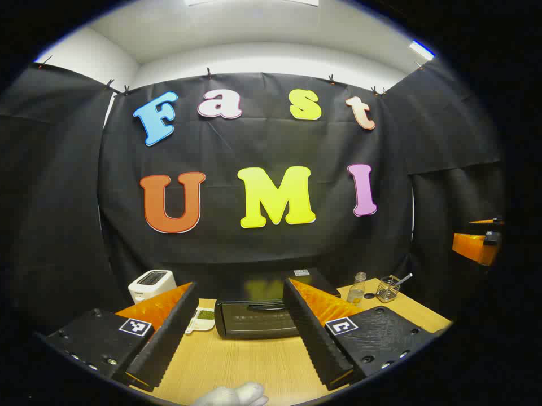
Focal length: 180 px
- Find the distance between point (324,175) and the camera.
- Point (324,175) is at a depth of 34.3 in.
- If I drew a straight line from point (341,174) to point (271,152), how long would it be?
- Taking depth into account, point (341,174) and point (271,152) are 15.3 in apart.
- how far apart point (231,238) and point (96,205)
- Measured point to point, point (231,238) and point (96,205) are 27.5 in apart.
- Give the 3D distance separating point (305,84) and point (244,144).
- The straight-line distance between point (305,84) and point (244,144) is 26.8 in.
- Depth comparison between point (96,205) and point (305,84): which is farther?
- Between point (96,205) and point (305,84), the more distant from the lens is point (305,84).
